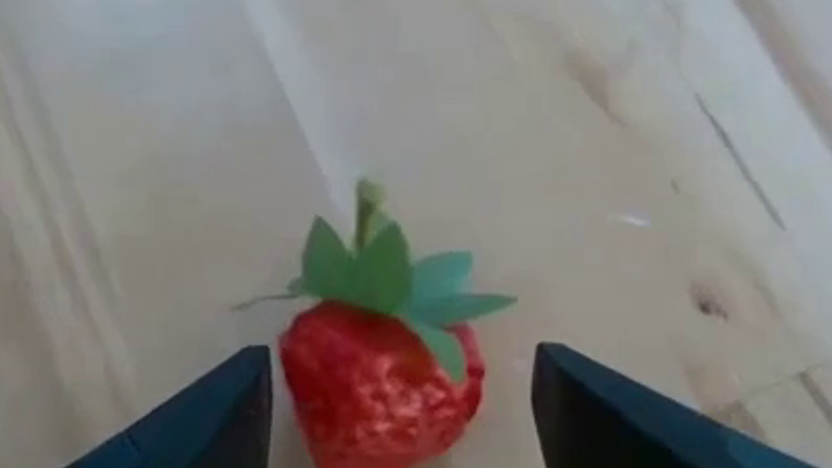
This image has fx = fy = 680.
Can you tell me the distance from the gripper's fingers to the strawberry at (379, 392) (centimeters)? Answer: About 1.2 cm from the strawberry at (379, 392).
